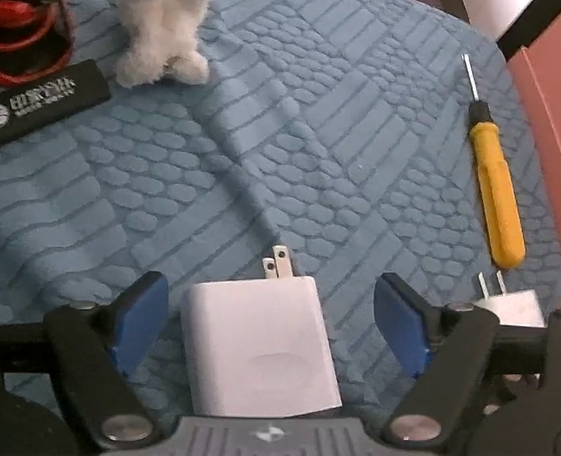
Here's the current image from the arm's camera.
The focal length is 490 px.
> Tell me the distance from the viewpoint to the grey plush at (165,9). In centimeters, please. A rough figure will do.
19 cm
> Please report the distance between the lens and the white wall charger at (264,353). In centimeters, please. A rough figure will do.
16 cm
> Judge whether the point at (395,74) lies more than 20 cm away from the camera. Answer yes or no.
Yes
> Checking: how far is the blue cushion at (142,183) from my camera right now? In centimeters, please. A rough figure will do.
20 cm
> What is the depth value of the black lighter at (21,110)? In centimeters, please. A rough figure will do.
18 cm
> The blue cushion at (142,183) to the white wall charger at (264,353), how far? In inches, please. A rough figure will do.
4 in
